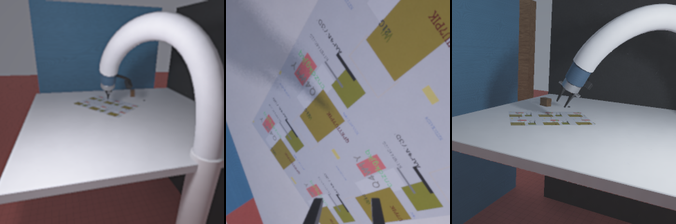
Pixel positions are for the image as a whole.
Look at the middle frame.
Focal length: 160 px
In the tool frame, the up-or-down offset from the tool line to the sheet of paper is 0.046 m up.
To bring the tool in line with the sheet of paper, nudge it right.
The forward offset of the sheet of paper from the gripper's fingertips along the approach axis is 0.045 m.
